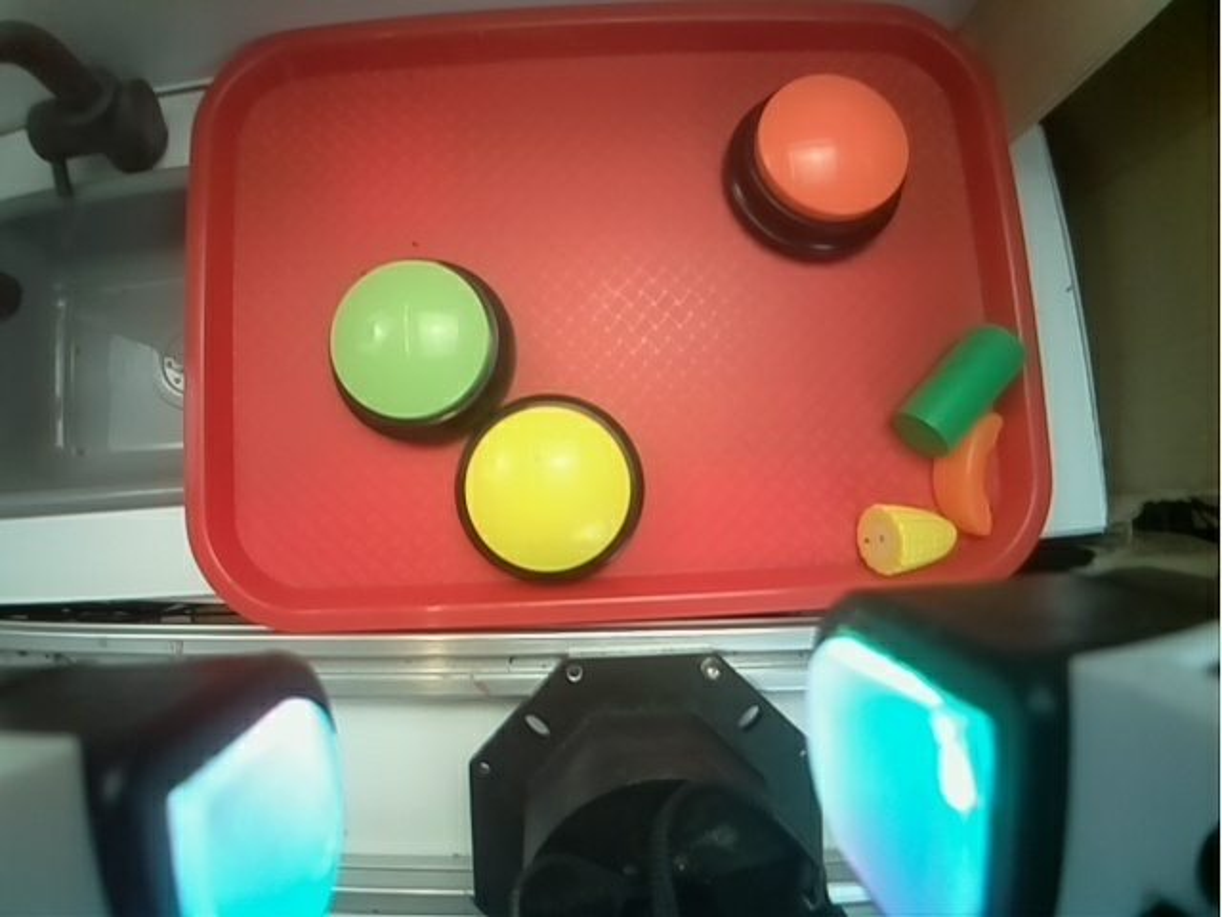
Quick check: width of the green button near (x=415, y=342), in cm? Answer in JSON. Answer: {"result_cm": 7.5}
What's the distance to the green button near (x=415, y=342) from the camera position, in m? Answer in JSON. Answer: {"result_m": 0.277}
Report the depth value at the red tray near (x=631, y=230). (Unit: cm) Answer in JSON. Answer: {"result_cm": 31.0}
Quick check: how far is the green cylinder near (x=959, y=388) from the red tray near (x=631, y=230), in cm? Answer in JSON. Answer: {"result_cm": 17.1}
